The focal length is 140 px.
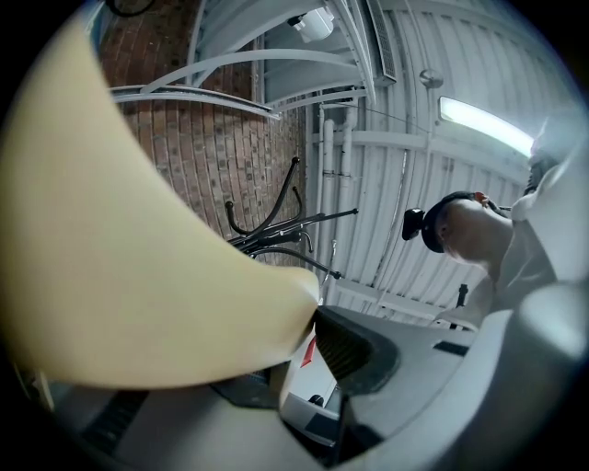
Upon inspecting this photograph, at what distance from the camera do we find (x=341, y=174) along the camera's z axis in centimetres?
117.6

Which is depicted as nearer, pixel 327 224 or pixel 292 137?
pixel 292 137

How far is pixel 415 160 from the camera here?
3.458 feet

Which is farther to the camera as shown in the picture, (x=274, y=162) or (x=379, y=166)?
(x=379, y=166)

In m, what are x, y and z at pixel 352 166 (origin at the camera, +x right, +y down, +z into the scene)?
(0.634, -0.820, 1.432)

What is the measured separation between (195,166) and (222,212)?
0.907 ft

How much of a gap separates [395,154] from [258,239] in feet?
5.390

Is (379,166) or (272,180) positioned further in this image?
(379,166)

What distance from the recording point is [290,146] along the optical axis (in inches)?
42.15

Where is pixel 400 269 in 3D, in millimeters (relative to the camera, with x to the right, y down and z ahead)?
(1366, 431, 1575)

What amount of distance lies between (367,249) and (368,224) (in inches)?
14.37

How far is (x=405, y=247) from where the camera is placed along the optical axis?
1.449 meters

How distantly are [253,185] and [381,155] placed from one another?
1350 mm

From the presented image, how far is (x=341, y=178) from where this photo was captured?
3.890 ft

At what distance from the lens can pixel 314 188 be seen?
147.5cm

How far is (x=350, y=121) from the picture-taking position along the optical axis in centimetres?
97.2

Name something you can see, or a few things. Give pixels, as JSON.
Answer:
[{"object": "hanger", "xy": [139, 258]}]

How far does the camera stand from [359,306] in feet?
7.200
